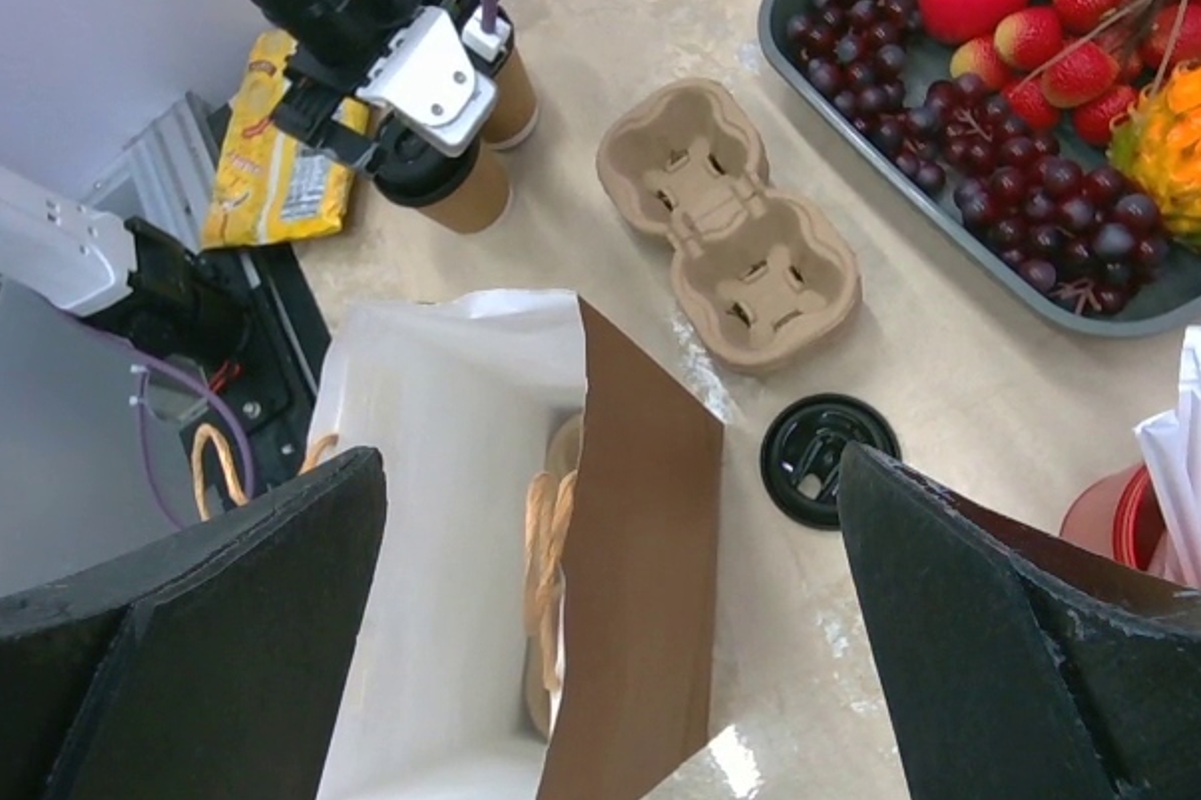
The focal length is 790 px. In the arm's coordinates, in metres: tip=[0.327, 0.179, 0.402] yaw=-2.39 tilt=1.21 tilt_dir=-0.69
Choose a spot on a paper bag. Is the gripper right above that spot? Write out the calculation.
Paper bag: pixel (463, 387)
Going straight down, the gripper lands at: (808, 572)
Gap right in the picture: about -0.159 m
Gap up in the picture: about 0.089 m
Picture right, in the arm's axes = (cos(yaw), sin(yaw)) = (cos(-2.39), sin(-2.39)) = (-0.731, -0.683)
Picture up, in the arm's axes = (-sin(yaw), cos(yaw)) = (0.683, -0.731)
Move = gap right * picture right + gap up * picture up = -0.159 * (-0.731, -0.683) + 0.089 * (0.683, -0.731) = (0.177, 0.044) m
New position = tip + move = (0.327, 0.179) + (0.177, 0.044) = (0.504, 0.223) m
Length of the move = sqrt(0.177^2 + 0.044^2) = 0.182 m
Lined up (within 0.02 m)? 0.182 >= 0.02, so no
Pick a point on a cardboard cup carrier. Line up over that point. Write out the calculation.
Cardboard cup carrier: pixel (763, 267)
Going straight down, the gripper lands at: (808, 572)
Gap right in the picture: about -0.012 m
Gap up in the picture: about 0.198 m
Picture right, in the arm's axes = (cos(yaw), sin(yaw)) = (cos(-2.39), sin(-2.39)) = (-0.731, -0.683)
Picture up, in the arm's axes = (-sin(yaw), cos(yaw)) = (0.683, -0.731)
Move = gap right * picture right + gap up * picture up = -0.012 * (-0.731, -0.683) + 0.198 * (0.683, -0.731) = (0.144, -0.137) m
New position = tip + move = (0.327, 0.179) + (0.144, -0.137) = (0.471, 0.042) m
Length of the move = sqrt(0.144^2 + (-0.137)^2) = 0.199 m
Lined up to begin with (within 0.02 m)? 0.199 >= 0.02, so no
